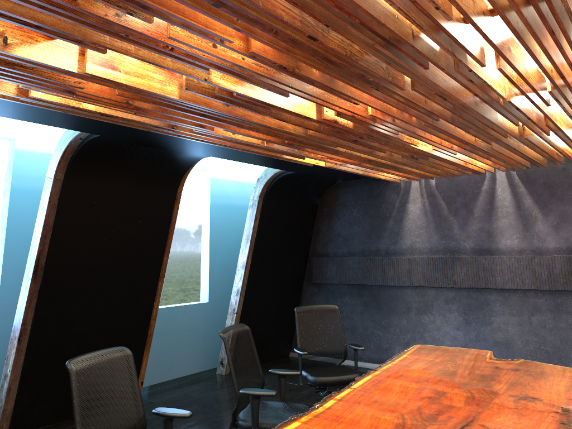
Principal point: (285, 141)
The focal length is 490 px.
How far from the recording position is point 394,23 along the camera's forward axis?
246 cm

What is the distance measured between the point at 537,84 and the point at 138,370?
5.72 m

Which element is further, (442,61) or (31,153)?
(31,153)

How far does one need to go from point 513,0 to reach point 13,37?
2534 mm

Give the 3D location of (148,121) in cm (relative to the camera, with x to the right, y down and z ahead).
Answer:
(-114, -16, 408)

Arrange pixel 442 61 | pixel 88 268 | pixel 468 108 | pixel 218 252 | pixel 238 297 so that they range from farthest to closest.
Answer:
pixel 218 252 > pixel 238 297 > pixel 88 268 > pixel 468 108 > pixel 442 61

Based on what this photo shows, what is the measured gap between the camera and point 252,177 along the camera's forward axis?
9.52 m

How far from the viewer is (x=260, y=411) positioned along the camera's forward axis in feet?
13.2

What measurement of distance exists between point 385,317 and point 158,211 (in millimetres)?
4078

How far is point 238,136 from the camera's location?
15.5 ft

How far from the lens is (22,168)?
611 cm

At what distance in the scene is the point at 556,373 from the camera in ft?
13.5

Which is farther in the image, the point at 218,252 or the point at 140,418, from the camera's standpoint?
the point at 218,252

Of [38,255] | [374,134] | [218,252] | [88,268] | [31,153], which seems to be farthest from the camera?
[218,252]

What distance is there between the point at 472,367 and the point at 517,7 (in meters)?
3.42

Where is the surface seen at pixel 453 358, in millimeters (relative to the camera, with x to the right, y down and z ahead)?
(1614, 2095, 4710)

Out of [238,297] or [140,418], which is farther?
[238,297]

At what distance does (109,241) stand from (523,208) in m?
5.53

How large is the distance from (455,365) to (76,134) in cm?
430

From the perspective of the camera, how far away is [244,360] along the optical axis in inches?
165

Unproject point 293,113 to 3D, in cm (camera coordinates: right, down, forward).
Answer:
(6, -22, 393)

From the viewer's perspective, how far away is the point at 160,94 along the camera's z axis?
3.33 metres

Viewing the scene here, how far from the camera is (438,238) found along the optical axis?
24.8 ft
